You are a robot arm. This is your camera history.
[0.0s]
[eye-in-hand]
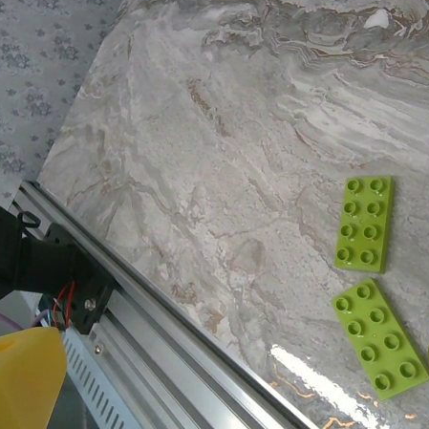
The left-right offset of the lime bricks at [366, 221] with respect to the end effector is 8.1 cm to the right.
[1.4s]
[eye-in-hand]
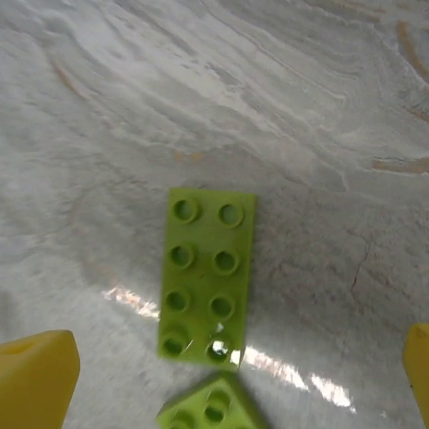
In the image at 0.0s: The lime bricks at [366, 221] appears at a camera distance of 24.5 cm.
